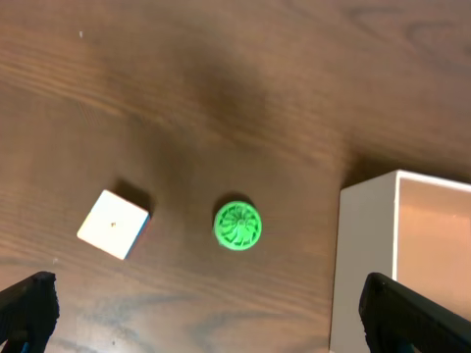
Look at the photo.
Q1. how far left-right is the green round toy relative to the hand
1) left by 0.037 m 2) right by 0.037 m
A1. 2

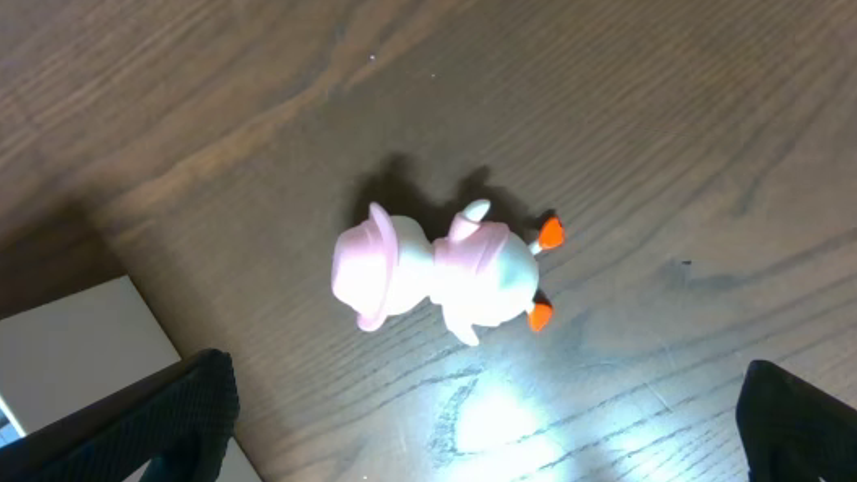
Q2. how far left-right is the hat relative to the hand
1) right by 0.056 m 2) left by 0.056 m
A2. 2

